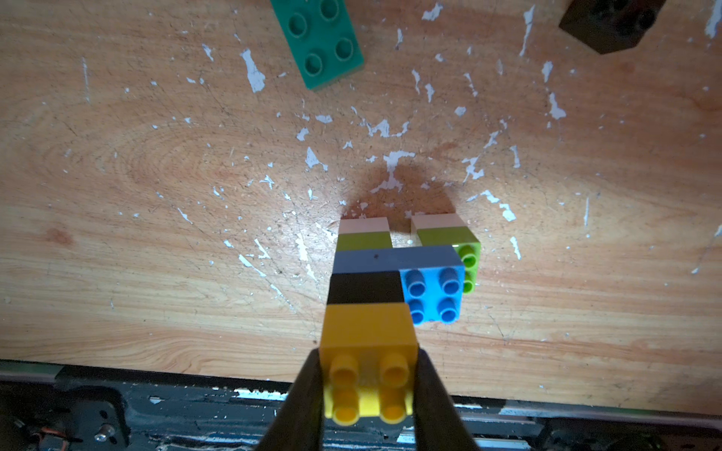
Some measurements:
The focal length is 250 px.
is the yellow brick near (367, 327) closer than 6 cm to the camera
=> no
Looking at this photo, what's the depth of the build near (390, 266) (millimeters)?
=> Roughly 121 mm.
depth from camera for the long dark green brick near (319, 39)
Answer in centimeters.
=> About 12.1 cm.
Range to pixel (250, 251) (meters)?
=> Roughly 0.180 m from the viewpoint.
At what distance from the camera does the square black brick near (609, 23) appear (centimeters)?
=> The camera is 12.1 cm from the square black brick near (609, 23).
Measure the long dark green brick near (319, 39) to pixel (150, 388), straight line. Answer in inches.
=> About 12.0 in, straight-line.
